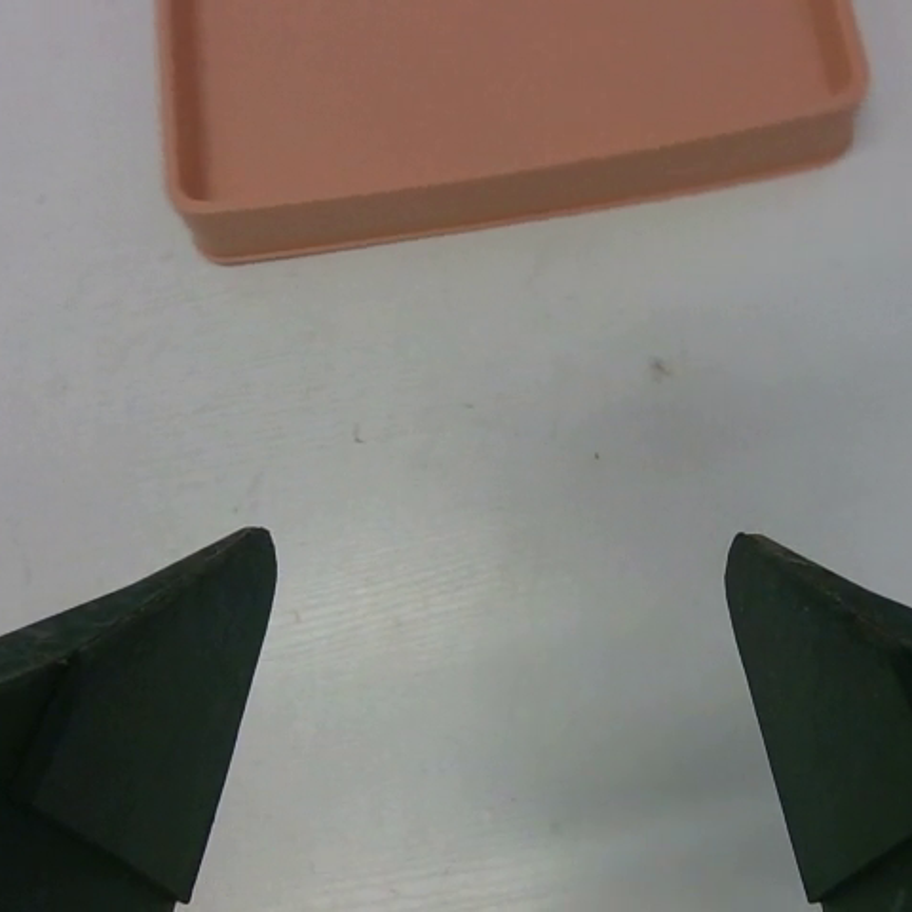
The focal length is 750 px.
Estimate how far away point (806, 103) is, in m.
0.36
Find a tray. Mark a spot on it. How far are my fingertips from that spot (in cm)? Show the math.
Where the fingertips would meet: at (500, 548), depth ~ 14.9 cm
Tray: at (331, 124), depth ~ 37.8 cm
Ahead = object depth - fingertip depth = 37.8 - 14.9 = 22.9 cm
Right of the fingertips ~ -9.0 cm
Down from the fingertips ~ -18.6 cm
Total distance = sqrt(ahead**2 + right**2 + down**2) = sqrt(22.9**2 + (-9.0)**2 + (-18.6)**2) = 30.8 cm
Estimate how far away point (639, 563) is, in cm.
32.5
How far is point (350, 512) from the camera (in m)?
0.34
